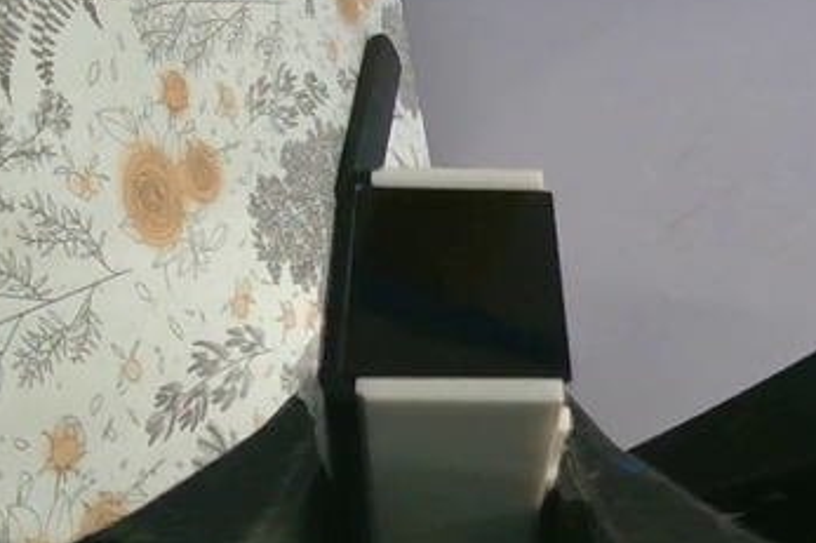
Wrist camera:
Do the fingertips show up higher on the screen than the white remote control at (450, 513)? Yes.
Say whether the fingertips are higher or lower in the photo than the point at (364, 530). Higher.
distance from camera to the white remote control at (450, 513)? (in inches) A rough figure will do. Around 4 inches.
